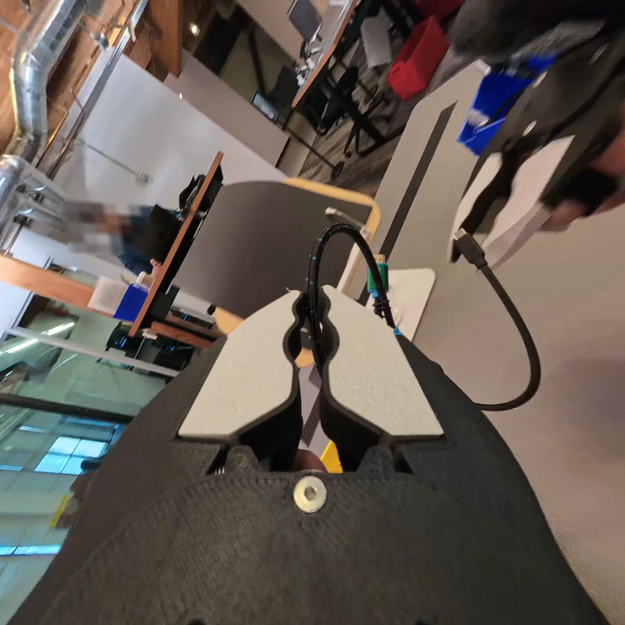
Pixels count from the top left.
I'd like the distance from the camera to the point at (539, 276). 37.0 cm
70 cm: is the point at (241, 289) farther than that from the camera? no
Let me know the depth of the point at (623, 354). 27.6 cm
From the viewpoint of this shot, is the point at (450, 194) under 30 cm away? no
